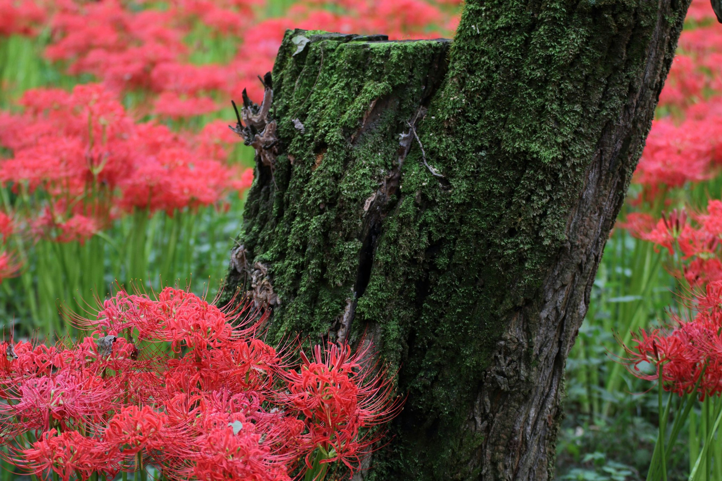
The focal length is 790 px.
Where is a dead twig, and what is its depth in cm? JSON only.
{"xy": [424, 153], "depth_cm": 100.4}
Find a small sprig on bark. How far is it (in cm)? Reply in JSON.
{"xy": [259, 125], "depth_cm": 106.9}
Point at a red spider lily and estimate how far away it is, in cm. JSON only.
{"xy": [339, 404], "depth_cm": 79.5}
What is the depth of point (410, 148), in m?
1.02
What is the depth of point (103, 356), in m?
0.89
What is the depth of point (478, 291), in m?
0.99
